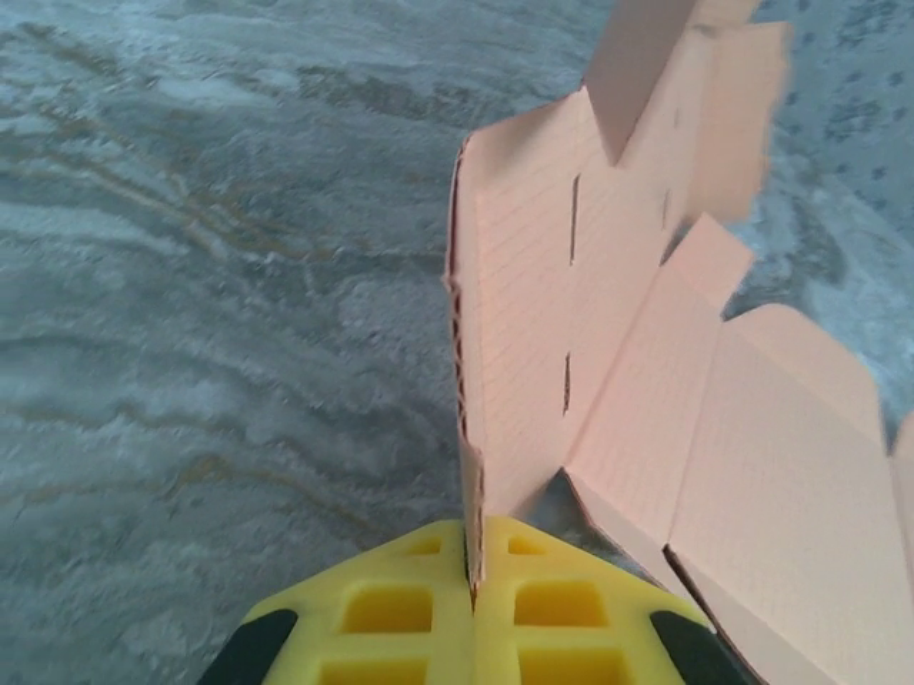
1. With a tolerance of 50 mm, is the gripper pointed at the salmon-orange thin-cardboard paper box near (719, 445)?
no
2. how far till the fingertips are even with the salmon-orange thin-cardboard paper box near (719, 445)
Measure in mm.
98
